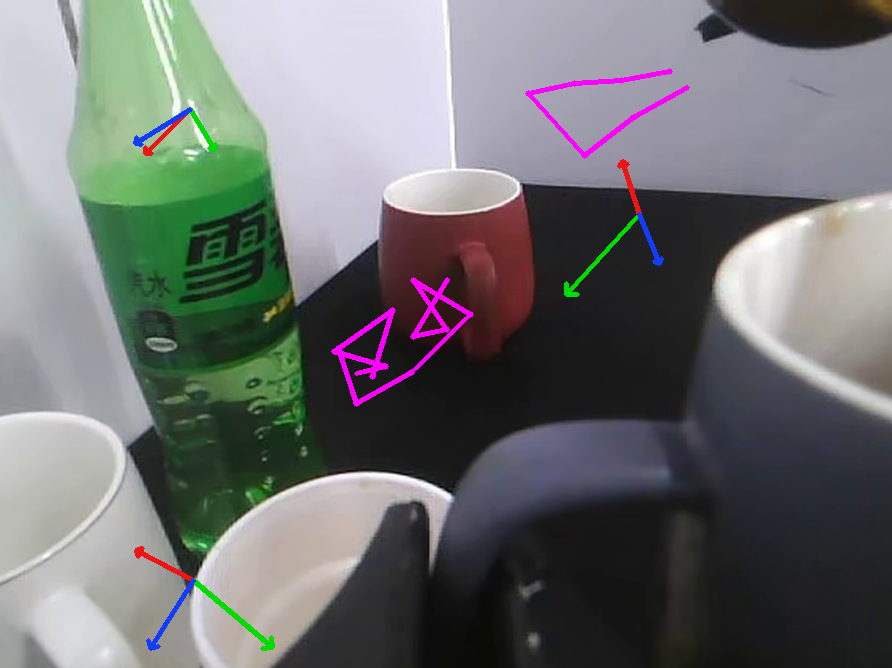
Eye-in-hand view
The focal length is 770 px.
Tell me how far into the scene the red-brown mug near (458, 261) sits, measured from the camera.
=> 41.0 cm.
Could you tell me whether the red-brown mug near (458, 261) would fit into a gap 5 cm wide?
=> No.
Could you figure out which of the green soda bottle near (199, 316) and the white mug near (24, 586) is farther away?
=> The green soda bottle.
